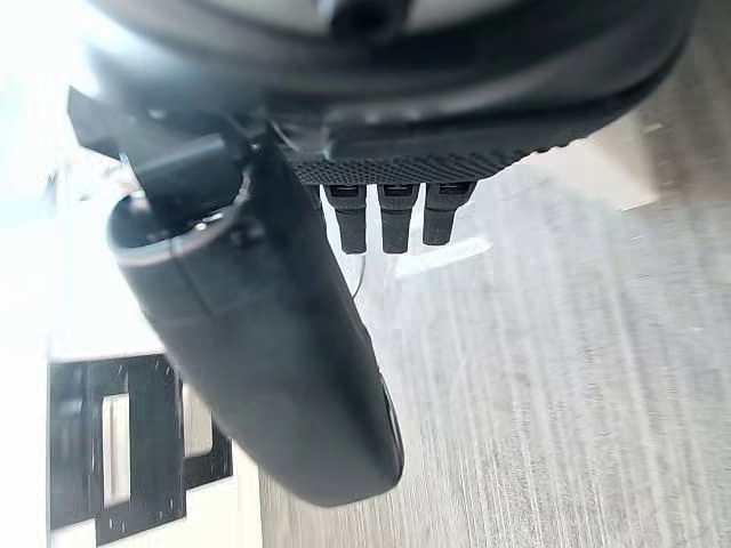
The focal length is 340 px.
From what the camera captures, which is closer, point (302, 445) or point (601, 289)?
point (302, 445)

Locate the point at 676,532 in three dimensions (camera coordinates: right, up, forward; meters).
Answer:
(0.493, -0.407, 0.532)

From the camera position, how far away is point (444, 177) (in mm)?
88

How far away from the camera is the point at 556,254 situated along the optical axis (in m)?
0.70

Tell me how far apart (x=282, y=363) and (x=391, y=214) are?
0.309ft

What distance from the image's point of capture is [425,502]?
3.067 feet

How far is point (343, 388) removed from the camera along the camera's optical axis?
6.8 cm

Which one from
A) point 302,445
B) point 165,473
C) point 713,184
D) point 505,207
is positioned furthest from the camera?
point 165,473

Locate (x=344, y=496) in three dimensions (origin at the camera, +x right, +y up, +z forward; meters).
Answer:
(-0.006, -0.051, 0.081)

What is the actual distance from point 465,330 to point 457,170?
0.82 m

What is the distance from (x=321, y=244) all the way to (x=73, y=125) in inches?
1.71

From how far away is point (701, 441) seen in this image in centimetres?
52.0

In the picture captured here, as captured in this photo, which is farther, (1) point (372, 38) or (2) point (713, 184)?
(2) point (713, 184)

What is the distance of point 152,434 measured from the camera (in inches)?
43.17

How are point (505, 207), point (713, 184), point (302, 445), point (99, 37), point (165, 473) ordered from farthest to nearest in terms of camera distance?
point (165, 473), point (505, 207), point (713, 184), point (302, 445), point (99, 37)

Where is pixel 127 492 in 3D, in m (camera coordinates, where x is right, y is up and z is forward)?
(-0.729, -0.639, 1.023)

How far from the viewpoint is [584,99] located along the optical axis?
5.1cm

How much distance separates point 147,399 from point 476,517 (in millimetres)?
1032

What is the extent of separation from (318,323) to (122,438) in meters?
1.32

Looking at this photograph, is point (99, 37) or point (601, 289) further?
point (601, 289)

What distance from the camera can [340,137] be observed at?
0.06 m

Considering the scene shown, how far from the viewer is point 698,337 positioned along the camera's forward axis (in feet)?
1.74

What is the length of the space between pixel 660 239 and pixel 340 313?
2.303 ft
